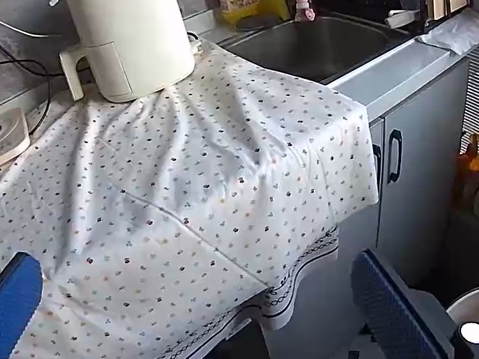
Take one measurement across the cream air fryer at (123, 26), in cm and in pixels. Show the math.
True size ≈ 19.9 cm
Endpoints: (80, 40), (179, 10)
Apparent size = √((179 - 80)² + (40 - 10)²) = 103 px
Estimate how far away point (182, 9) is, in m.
1.000
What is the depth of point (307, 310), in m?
0.803
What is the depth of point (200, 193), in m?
0.508
